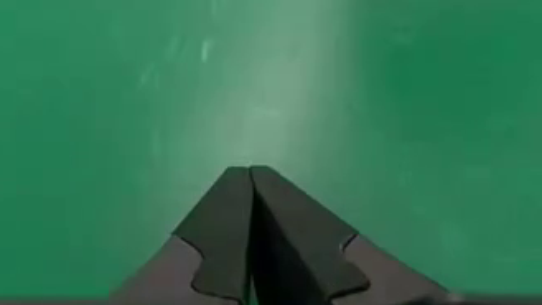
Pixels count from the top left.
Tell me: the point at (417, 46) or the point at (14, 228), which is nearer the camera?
the point at (14, 228)

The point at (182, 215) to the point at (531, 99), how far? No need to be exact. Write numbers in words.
nine centimetres

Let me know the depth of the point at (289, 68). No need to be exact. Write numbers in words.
thirteen centimetres

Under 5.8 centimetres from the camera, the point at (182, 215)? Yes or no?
no

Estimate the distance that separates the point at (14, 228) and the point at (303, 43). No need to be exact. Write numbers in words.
eight centimetres

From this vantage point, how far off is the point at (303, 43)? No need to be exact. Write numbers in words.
fourteen centimetres

